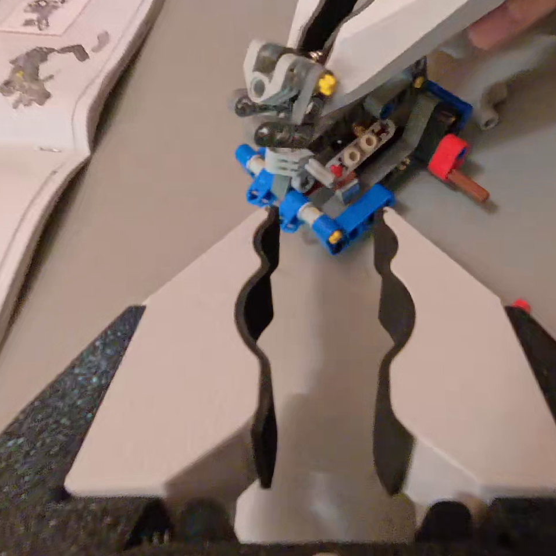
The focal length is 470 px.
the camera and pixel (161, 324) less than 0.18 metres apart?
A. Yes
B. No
A
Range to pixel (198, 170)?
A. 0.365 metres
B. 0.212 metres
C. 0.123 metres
B
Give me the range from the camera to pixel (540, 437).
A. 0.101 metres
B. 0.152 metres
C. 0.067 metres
C
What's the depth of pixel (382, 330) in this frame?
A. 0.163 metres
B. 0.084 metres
A
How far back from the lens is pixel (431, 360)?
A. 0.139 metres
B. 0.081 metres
B
